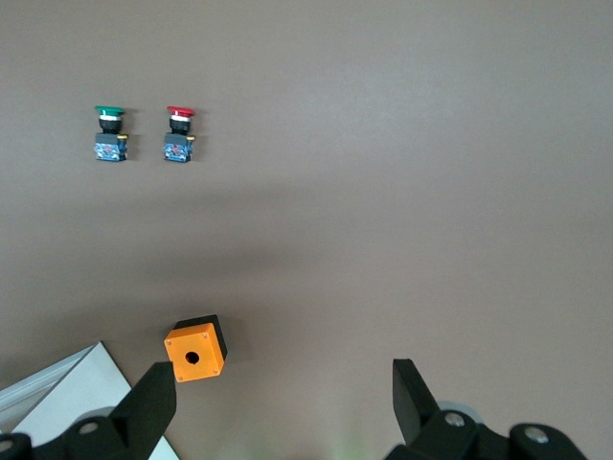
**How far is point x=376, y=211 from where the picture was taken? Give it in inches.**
23

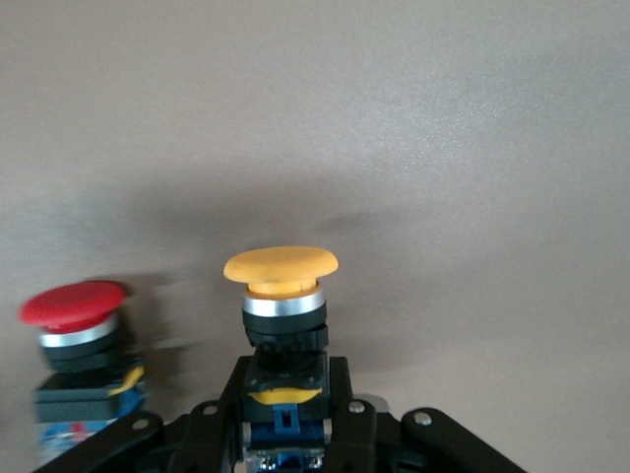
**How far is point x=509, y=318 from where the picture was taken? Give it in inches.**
7

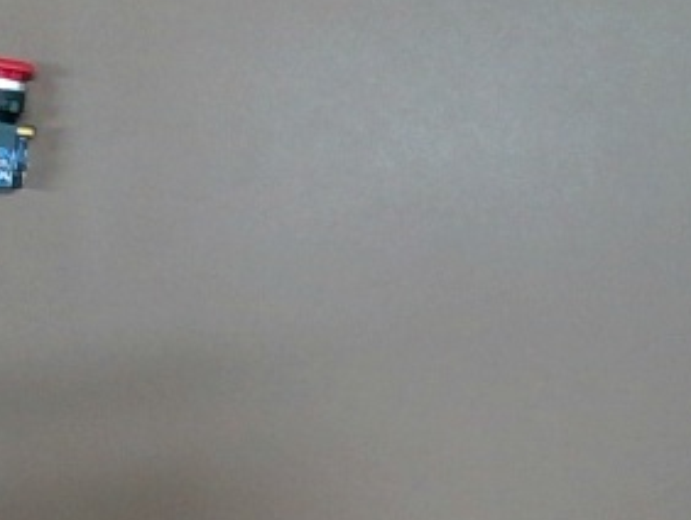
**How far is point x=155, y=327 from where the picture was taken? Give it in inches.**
24

